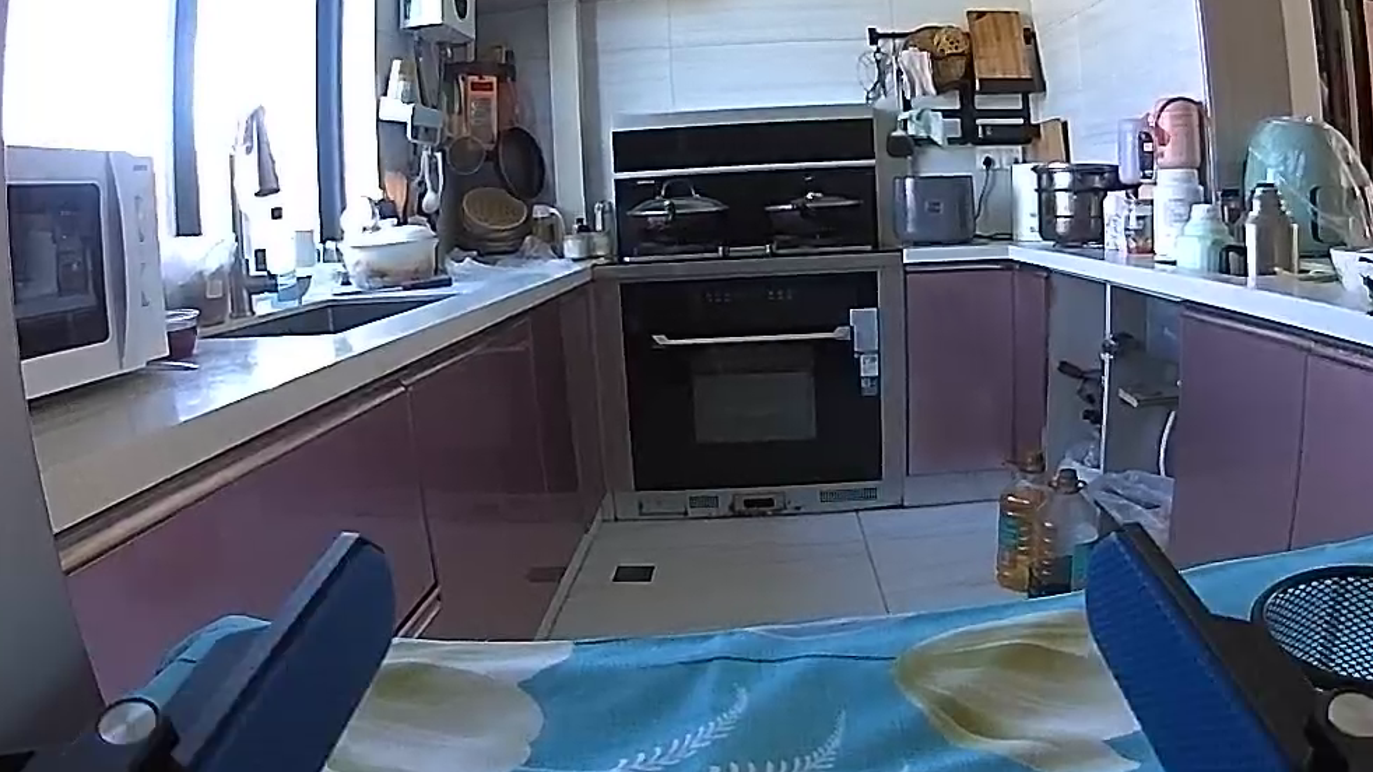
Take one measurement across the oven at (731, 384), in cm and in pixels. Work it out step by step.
True size ≈ 80.8 cm
Endpoints: (624, 386), (900, 383)
Apparent size = sqrt((900 - 624)^2 + (386 - 383)^2) = 276 px
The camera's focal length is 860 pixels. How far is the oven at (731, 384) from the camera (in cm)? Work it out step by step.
Distance = focal length * true size / apparent size = 860 * 80.8 / 276 = 251.8 cm
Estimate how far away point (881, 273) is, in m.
2.461
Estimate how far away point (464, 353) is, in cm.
140.0
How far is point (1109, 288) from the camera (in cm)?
178.5
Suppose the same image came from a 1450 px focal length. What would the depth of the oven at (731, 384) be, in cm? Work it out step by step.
Distance = focal length * true size / apparent size = 1450 * 80.8 / 276 = 424.5 cm
